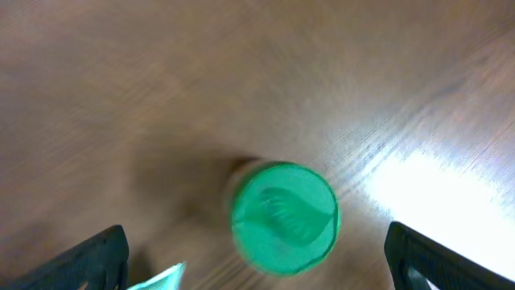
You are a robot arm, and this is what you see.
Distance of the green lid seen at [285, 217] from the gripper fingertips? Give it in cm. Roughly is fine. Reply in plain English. It measures 6 centimetres.
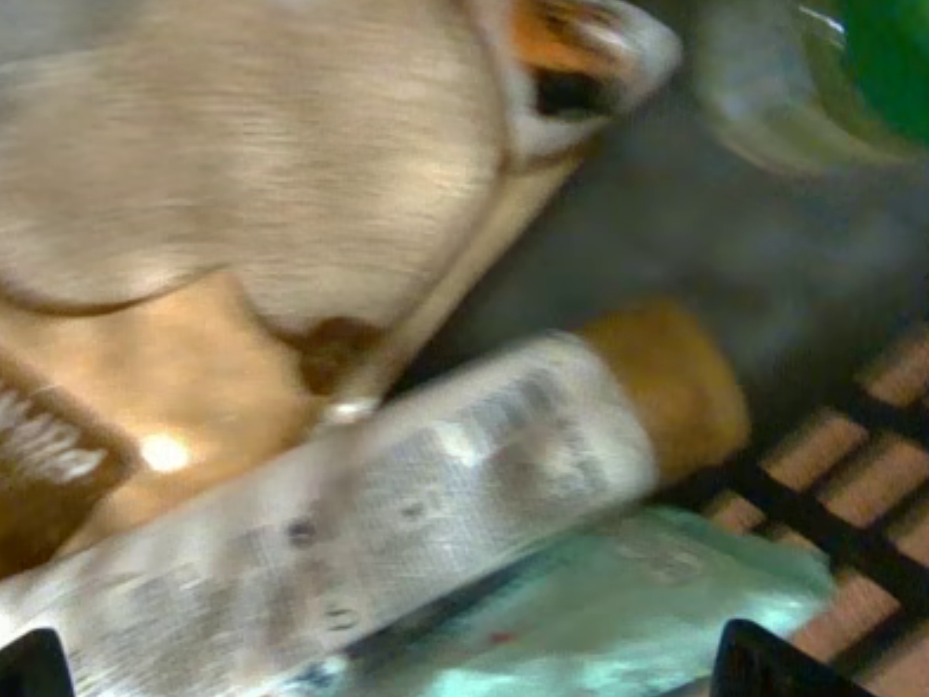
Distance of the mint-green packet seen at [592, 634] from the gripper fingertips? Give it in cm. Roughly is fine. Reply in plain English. It measures 8 centimetres.
